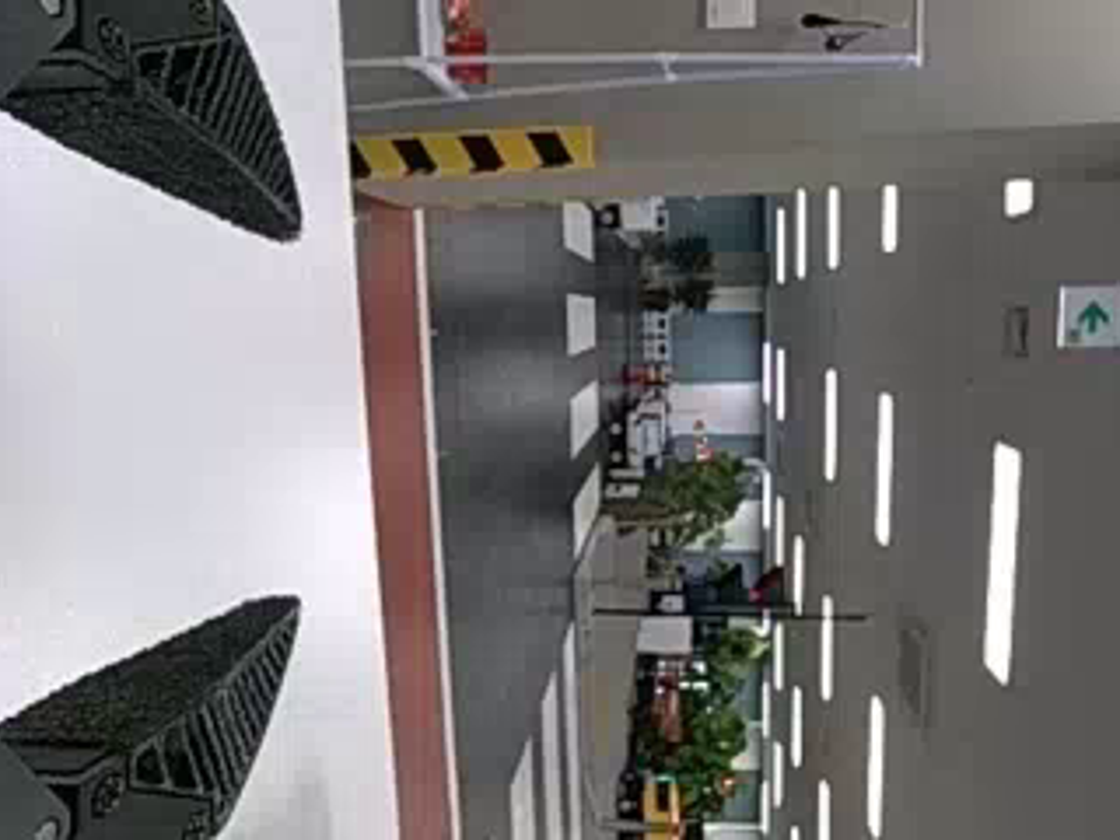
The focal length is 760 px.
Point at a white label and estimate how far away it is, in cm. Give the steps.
Pixel: (1093, 306)
Opposite edges: (1093, 288), (1093, 348)
Size in pixels = 348 - 288 = 60 px
Real size ≈ 21.7 cm
Depth = focal length · real size / size in pixels = 760 · 21.7 / 60 = 274.9 cm
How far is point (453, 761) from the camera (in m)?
3.369
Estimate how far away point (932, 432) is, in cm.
514.1
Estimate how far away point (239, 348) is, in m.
0.414
